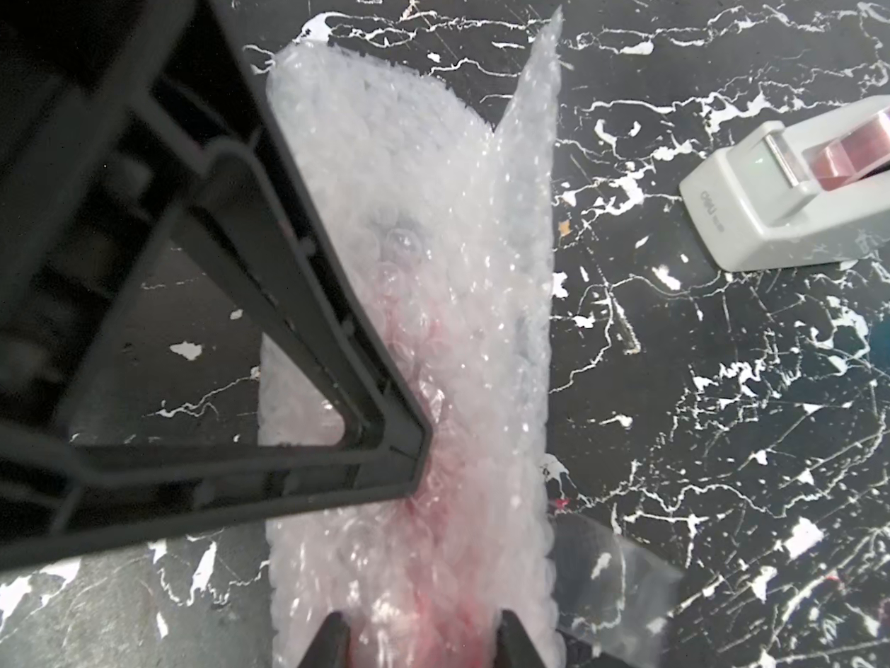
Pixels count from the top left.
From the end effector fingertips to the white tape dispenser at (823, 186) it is 25.2 cm.
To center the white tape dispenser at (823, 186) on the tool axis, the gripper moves 18.0 cm to the right and 6.0 cm up.
